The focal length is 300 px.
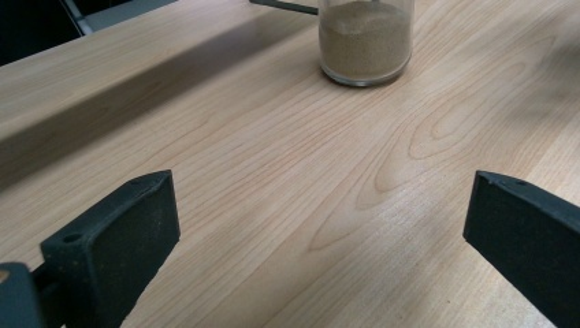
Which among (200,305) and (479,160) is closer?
(200,305)

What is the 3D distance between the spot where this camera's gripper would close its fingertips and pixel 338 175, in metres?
0.035

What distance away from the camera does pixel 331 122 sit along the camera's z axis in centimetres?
17.3

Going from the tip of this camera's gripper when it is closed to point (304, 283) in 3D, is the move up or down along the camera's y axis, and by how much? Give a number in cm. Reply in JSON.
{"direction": "down", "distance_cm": 3.7}

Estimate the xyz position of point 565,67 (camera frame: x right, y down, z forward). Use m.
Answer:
(0.167, -0.059, 0.179)

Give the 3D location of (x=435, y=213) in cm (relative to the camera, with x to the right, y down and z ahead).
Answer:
(6.1, 2.1, 12.4)

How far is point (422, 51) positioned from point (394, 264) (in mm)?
168

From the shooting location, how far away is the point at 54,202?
0.519 feet

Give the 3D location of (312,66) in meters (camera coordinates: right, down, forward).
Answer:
(0.017, -0.073, 0.221)

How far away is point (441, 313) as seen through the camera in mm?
99

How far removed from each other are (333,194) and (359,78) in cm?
9.0

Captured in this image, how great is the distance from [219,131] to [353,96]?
0.284 ft

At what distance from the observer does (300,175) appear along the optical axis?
148 mm

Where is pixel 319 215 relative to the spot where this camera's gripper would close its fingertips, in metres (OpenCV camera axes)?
(0.003, 0.015, 0.018)

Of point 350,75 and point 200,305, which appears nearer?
point 200,305

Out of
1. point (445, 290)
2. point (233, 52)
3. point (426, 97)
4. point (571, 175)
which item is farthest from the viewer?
point (233, 52)

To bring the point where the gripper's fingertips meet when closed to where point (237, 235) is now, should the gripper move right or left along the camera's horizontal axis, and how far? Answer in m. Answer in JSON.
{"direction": "left", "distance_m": 0.033}

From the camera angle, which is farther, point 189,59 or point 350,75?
point 189,59

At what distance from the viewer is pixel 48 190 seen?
16.6cm

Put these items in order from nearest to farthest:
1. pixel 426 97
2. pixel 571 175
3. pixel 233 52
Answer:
pixel 571 175 < pixel 426 97 < pixel 233 52

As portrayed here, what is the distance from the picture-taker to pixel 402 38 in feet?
0.581

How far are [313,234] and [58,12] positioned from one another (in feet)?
5.653

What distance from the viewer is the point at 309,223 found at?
5.08 inches

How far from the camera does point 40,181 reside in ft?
0.565

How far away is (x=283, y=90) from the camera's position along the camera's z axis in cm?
20.3

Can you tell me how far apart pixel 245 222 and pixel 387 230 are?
2.41 inches

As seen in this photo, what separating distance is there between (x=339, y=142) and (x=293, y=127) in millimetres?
30
